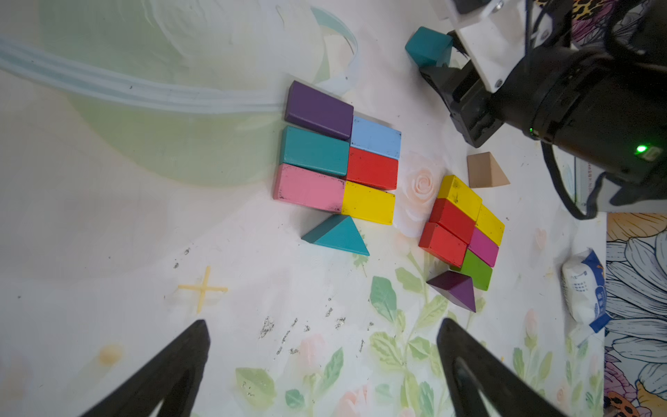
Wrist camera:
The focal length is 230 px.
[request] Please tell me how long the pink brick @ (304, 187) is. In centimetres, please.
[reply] 6.1 cm
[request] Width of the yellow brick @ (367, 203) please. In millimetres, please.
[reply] 30 mm
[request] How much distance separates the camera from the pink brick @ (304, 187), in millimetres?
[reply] 196 mm
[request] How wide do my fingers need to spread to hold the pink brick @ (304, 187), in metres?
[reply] 0.029 m
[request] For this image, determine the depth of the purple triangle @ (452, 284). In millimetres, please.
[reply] 261 mm
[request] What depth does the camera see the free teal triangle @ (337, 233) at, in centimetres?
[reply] 19.3 cm
